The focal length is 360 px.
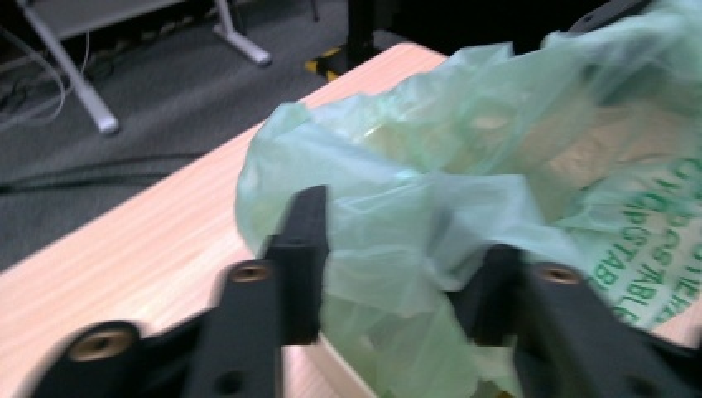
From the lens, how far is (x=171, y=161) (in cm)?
135.3

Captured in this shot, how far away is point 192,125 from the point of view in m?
1.489

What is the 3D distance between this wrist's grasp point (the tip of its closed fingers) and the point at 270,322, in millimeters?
61

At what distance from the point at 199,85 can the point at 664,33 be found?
1.839m

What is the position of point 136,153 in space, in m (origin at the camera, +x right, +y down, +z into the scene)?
(-0.830, -0.178, 1.388)

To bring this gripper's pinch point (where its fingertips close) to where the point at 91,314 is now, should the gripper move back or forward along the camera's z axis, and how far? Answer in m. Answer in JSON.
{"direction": "forward", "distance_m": 0.195}

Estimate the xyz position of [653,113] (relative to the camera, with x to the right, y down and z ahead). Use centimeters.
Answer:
(9.1, -2.6, 10.7)

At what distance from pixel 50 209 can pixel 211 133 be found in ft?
1.966

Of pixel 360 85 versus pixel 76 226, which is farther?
pixel 76 226

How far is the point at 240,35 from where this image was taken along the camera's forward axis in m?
1.964

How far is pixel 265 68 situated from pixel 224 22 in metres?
0.401

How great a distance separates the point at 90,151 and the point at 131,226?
1.318m

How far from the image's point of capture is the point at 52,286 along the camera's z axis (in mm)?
328

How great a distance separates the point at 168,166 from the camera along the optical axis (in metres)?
1.336

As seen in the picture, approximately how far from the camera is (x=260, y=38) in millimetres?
1952

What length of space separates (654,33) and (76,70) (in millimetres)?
2014

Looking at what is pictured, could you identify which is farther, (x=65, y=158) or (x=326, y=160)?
(x=65, y=158)

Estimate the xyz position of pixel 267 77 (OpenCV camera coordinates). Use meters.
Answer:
(-0.394, -0.579, 1.704)

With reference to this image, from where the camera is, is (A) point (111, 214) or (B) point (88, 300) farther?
(A) point (111, 214)

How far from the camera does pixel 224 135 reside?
4.736ft

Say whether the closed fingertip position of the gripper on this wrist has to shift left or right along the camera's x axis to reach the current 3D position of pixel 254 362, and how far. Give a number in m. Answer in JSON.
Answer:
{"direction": "left", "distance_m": 0.023}

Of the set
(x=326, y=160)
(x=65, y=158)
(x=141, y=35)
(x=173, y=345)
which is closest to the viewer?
(x=173, y=345)

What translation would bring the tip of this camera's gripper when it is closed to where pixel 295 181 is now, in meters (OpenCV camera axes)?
(-0.032, -0.015, 0.033)

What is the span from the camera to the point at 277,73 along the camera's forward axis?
5.651 feet

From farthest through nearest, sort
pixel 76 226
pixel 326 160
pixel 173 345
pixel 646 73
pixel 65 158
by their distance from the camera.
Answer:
pixel 65 158 → pixel 76 226 → pixel 326 160 → pixel 646 73 → pixel 173 345

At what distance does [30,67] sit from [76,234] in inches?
76.04

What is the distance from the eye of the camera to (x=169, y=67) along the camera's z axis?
5.884 ft
